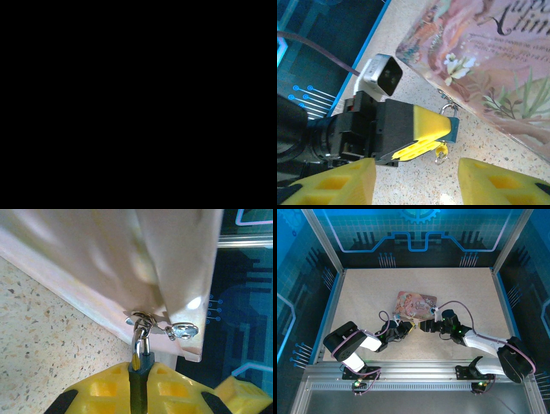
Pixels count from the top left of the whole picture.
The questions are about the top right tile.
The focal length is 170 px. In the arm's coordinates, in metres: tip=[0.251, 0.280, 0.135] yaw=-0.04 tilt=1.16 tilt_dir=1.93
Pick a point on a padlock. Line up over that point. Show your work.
Padlock: at (452, 128)
Going straight down, the gripper lands at: (454, 174)
Gap right in the picture: about -0.011 m
Gap up in the picture: about 0.047 m
Picture right, in the arm's axes = (cos(yaw), sin(yaw)) = (cos(-0.04), sin(-0.04)) = (0.999, -0.040)
Picture up, in the arm's axes = (-sin(yaw), cos(yaw)) = (0.040, 0.999)
Move = gap right * picture right + gap up * picture up = -0.011 * (0.999, -0.040) + 0.047 * (0.040, 0.999) = (-0.009, 0.047) m
Goal = tip + move = (0.251, 0.280) + (-0.009, 0.047) = (0.242, 0.327) m
Length of the move = sqrt((-0.009)^2 + 0.047^2) = 0.048 m
Lined up before the move (within 0.02 m)? 0.048 >= 0.02, so no
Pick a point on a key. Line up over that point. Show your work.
Key: at (441, 150)
Going straight down, the gripper lands at: (454, 174)
Gap right in the picture: about -0.051 m
Gap up in the picture: about 0.041 m
Picture right, in the arm's axes = (cos(yaw), sin(yaw)) = (cos(-0.04), sin(-0.04)) = (0.999, -0.040)
Picture up, in the arm's axes = (-sin(yaw), cos(yaw)) = (0.040, 0.999)
Move = gap right * picture right + gap up * picture up = -0.051 * (0.999, -0.040) + 0.041 * (0.040, 0.999) = (-0.049, 0.043) m
Goal = tip + move = (0.251, 0.280) + (-0.049, 0.043) = (0.202, 0.323) m
Length of the move = sqrt((-0.049)^2 + 0.043^2) = 0.065 m
Lined up before the move (within 0.02 m)? 0.065 >= 0.02, so no
